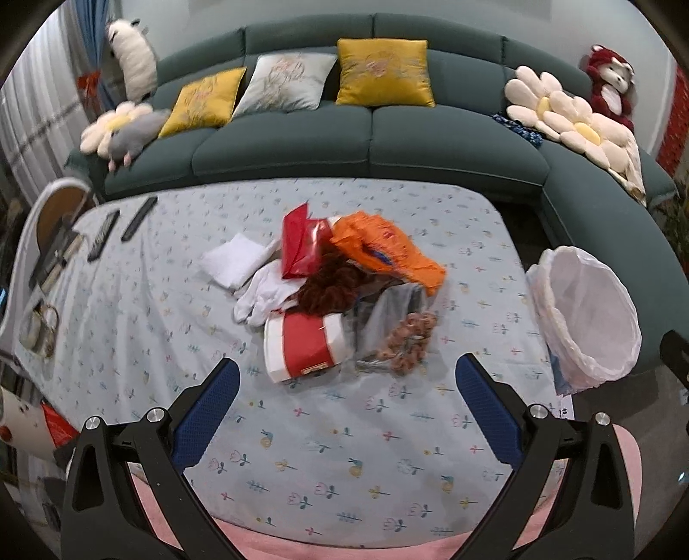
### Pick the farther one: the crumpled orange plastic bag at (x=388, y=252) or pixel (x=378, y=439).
The crumpled orange plastic bag at (x=388, y=252).

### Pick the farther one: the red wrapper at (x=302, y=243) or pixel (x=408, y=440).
The red wrapper at (x=302, y=243).

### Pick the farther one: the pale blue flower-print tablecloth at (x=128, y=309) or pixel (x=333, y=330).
The pale blue flower-print tablecloth at (x=128, y=309).

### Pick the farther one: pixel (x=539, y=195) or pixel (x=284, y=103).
Pixel (x=284, y=103).

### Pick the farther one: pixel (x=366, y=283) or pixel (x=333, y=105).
Pixel (x=333, y=105).

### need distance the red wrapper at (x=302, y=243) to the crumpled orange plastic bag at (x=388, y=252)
About 10.4 centimetres.

